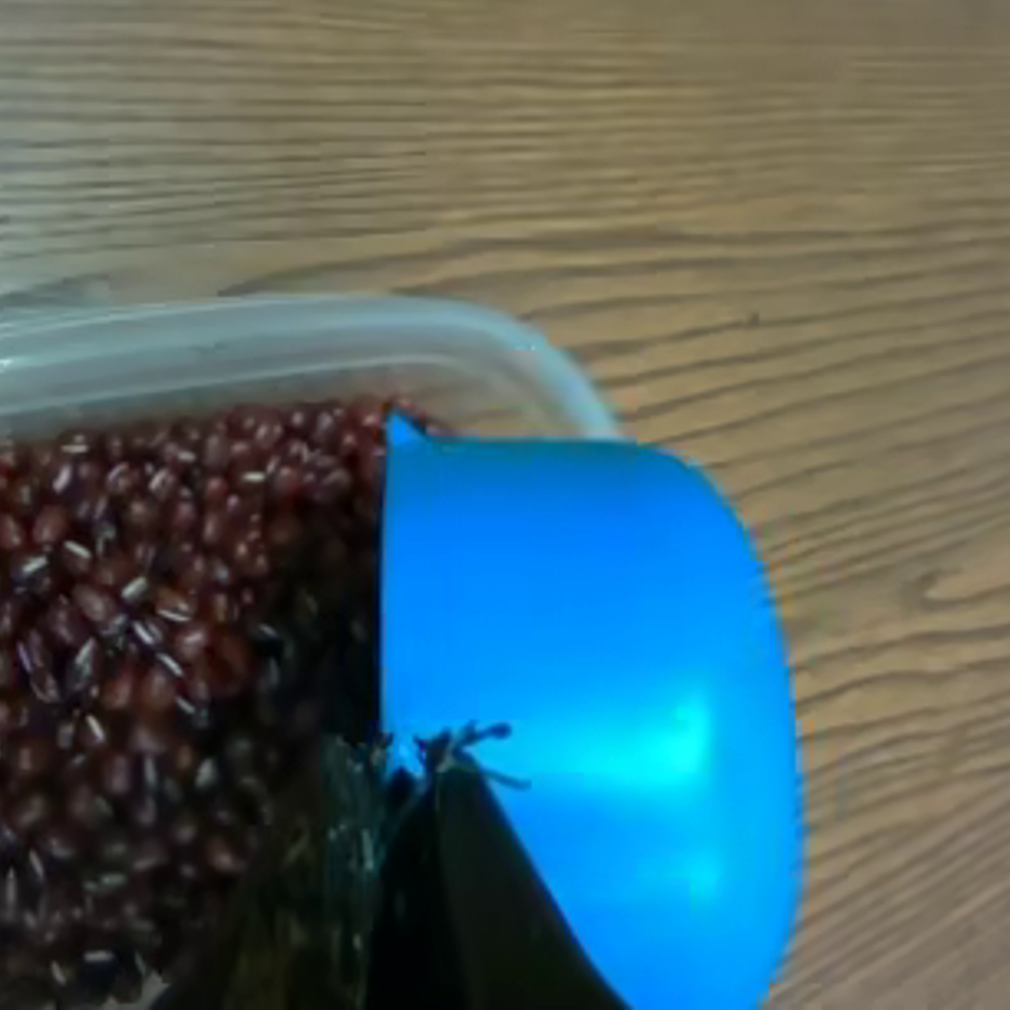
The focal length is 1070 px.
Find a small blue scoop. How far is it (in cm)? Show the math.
Location: (575, 595)
Edge pixels: (384, 714), (790, 714)
Span in the image = 790 − 384 = 406 px
Physical span ≈ 4.0 cm
Distance = focal length × physical span ÷ span in the image = 1070 × 4.0 ÷ 406 = 10.5 cm
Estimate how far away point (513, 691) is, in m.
0.099
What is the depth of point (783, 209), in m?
0.329
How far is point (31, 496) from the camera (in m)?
0.172
